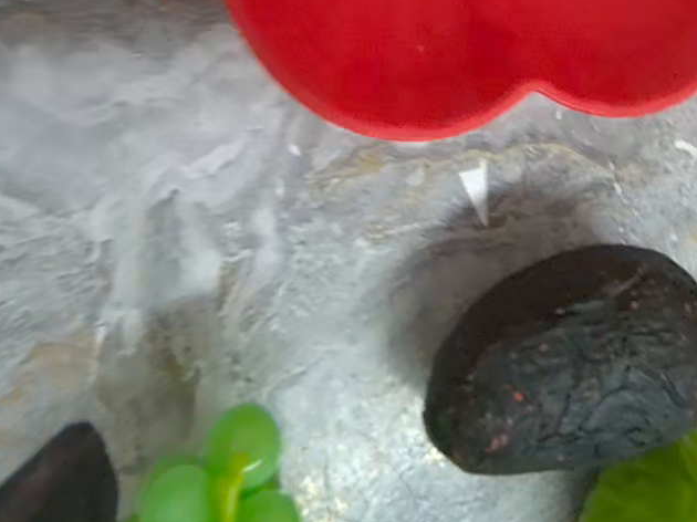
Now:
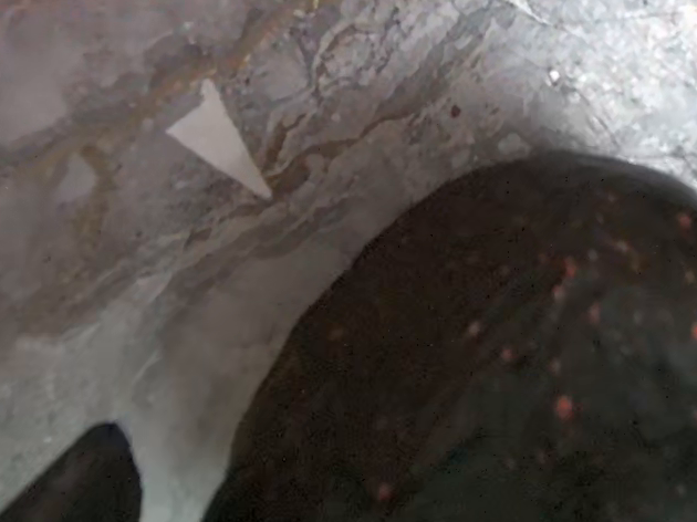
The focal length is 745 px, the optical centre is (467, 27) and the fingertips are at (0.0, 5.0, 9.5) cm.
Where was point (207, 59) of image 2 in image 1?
[487, 149]
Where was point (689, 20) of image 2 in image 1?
[685, 233]
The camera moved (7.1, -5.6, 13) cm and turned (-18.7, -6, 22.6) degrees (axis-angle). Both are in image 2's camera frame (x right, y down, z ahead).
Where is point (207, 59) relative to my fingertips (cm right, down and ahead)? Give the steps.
In image 1: (487, 149)
Lens distortion: small
Corrected for the turn = (487, 149) rotated by (18.7, 6, -22.6) degrees = (562, -123)
Disparity in x = 562 - 207 = 355 px
Pixels from centre = 562 - 467 = 95 px
Depth = (focal length * move right - pixels from centre * move ahead) / disparity = (745 * 7.1 - 95 * 13) / 355 = (5289.5 - 1235) / 355 = 4054.5 / 355 = 11.4 cm
Right of the camera = (x - centre x) * depth / focal length = (207 - 467) * 11.4 / 745 = -4.0 cm
Down from the camera = (y - centre y) * depth / focal length = (59 - 27) * 11.4 / 745 = 0.5 cm
From the fingertips = (right, down, depth) - fingertips = (-4.0, 0.5, 11.4) - (0.0, 5.0, 9.5) = (-4.0, -4.5, 1.9) cm
Between the fingers? no
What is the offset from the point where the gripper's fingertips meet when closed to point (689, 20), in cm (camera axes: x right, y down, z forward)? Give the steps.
In image 1: (685, 233)
Lens distortion: small, but non-square pixels can throw off triangulation
Depth ~ 13.3 cm
Right of the camera = (x - centre x) * depth / focal length = (689 - 467) * 13.3 / 745 = 4.0 cm
Down from the camera = (y - centre y) * depth / focal length = (20 - 27) * 13.3 / 745 = -0.1 cm
From the fingertips = (right, down, depth) - fingertips = (4.0, -0.1, 13.3) - (0.0, 5.0, 9.5) = (4.0, -5.1, 3.8) cm
Between the fingers? no
